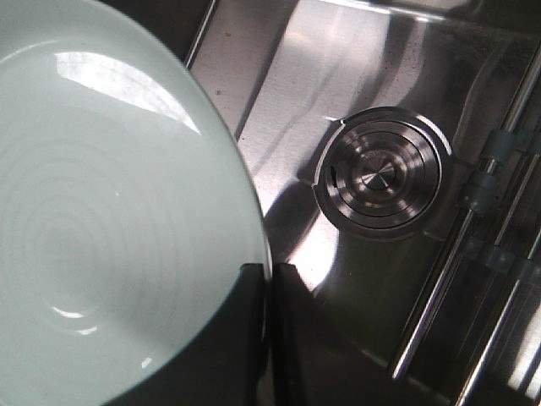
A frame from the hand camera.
[request] In this photo, does the spot at x=485, y=150 lie less than 17 cm from the point the shot was taken from?
[reply] no
[request] Find the plate. Give the pixel, then the depth in cm. (Use none if it's out of view.)
[reply] x=102, y=212, 15 cm
[request] At which pixel can you see the round steel drain, and how far away, in cm? (Use none if it's out of view.)
[reply] x=380, y=178, 41 cm
[request] I want to know how far the spot at x=510, y=336 is from the camera. Round it. Tell me briefly.
[reply] Maybe 31 cm.
